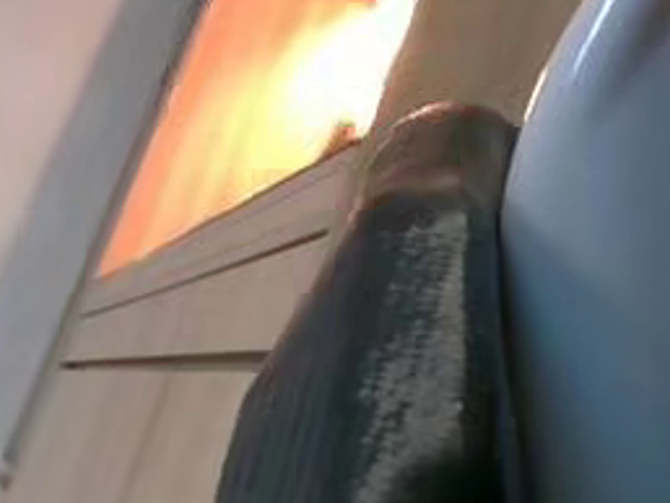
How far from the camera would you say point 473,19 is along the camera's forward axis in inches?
30.94

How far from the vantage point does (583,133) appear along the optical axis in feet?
0.232

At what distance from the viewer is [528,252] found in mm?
73

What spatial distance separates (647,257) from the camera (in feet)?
0.231

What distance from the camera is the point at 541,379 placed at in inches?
2.88

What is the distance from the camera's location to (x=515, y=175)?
0.075 meters

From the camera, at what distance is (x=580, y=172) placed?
7.1 centimetres

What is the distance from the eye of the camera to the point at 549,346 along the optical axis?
7.3 cm

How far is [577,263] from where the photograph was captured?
7.2cm
